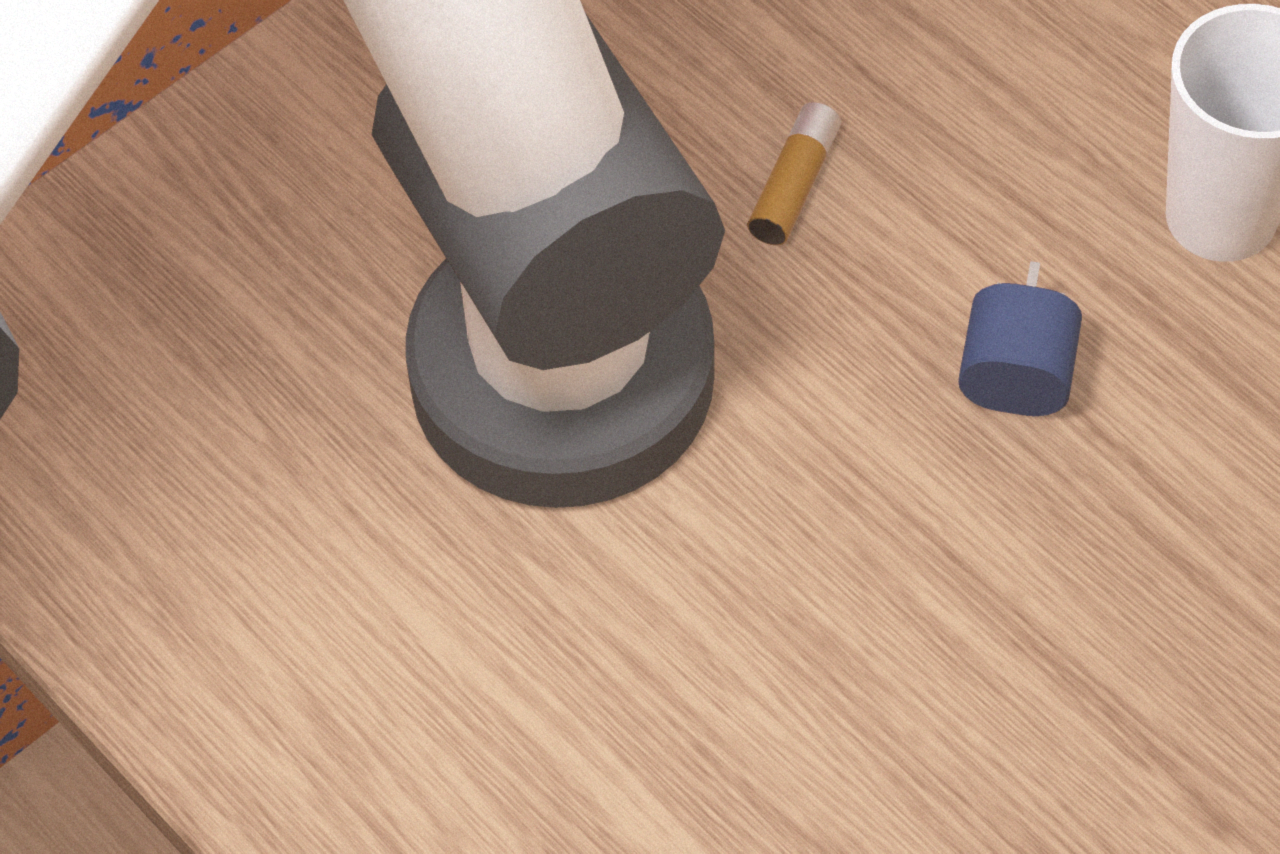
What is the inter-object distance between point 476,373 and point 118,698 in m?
0.189

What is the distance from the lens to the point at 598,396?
120.2 centimetres

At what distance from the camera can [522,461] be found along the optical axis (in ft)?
3.915

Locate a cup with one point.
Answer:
(1217, 156)

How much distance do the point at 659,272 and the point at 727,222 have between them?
176mm

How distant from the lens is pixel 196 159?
4.312 feet

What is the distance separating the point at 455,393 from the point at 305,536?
83mm

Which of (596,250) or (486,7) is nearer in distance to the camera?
(486,7)

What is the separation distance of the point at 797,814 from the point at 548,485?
0.539 feet

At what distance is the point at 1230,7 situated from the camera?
121.8 centimetres

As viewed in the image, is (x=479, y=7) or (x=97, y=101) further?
(x=97, y=101)

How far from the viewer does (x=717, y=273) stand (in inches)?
50.30

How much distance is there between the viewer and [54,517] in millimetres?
1224

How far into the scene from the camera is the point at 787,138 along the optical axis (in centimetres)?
129.7

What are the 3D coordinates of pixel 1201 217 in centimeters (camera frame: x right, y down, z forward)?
(23.0, -8.6, 125.0)

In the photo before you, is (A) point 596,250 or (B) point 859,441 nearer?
(A) point 596,250

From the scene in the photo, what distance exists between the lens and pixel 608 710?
3.851 ft

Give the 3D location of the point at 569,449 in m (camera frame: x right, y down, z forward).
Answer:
(-0.028, 0.009, 1.194)
